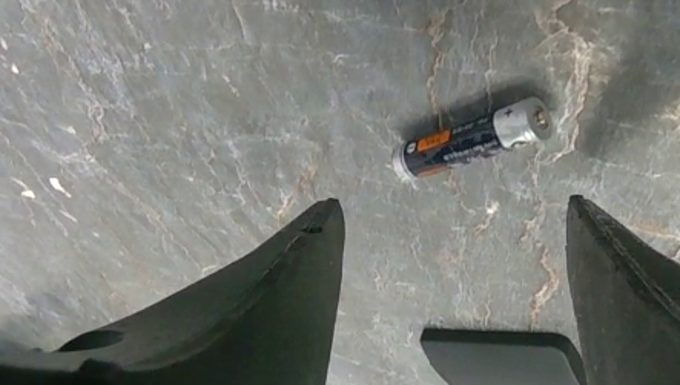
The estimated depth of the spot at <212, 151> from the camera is 0.212 m.
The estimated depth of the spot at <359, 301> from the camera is 0.248 m.
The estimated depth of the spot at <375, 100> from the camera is 0.163 m.
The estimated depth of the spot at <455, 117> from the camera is 0.155 m.
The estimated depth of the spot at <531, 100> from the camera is 0.139 m.
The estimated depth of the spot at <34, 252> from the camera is 0.348 m.
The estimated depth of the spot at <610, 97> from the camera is 0.130 m.
